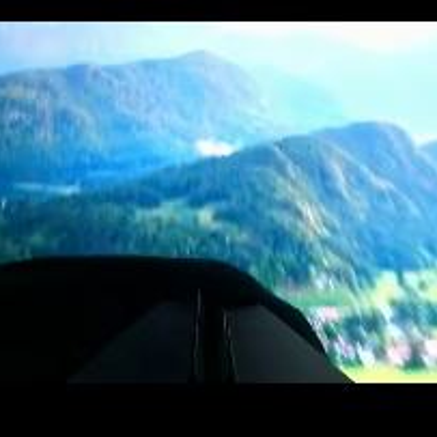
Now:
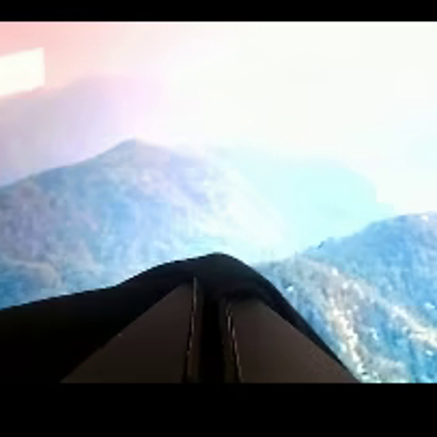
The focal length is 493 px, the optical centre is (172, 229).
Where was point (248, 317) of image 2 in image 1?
on the gripper
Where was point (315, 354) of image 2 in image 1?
on the gripper
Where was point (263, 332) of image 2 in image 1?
on the gripper
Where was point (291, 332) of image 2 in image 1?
on the gripper
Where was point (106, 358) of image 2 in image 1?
on the gripper
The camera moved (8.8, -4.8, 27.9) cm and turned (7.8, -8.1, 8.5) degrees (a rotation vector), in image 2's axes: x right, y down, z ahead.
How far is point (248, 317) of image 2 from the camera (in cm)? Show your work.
Same point in image 1: it moves with the camera, so can't triangulate
Depth by eye ≈ 14.0 cm
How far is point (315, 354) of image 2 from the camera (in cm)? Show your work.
Same point in image 1: it moves with the camera, so can't triangulate
Depth by eye ≈ 11.4 cm
